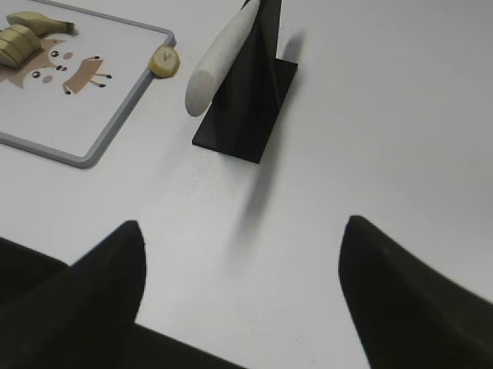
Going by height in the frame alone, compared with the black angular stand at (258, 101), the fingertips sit lower.
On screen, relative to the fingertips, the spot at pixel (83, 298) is lower.
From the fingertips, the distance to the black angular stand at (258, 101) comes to 33.0 cm.
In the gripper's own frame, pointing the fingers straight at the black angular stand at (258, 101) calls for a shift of 2.2 cm right and 3.4 cm down.
